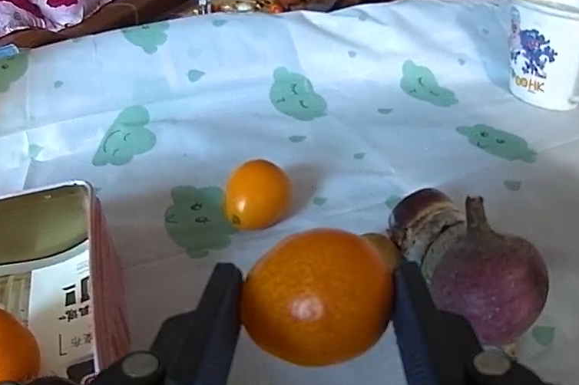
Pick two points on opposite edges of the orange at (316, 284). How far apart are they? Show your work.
Real span ~ 3.3 cm
Edge pixels: (316, 229), (316, 365)
Apparent span = 365 - 229 = 136 px
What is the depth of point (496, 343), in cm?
16.8
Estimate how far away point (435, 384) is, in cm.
7.4
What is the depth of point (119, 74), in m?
0.364
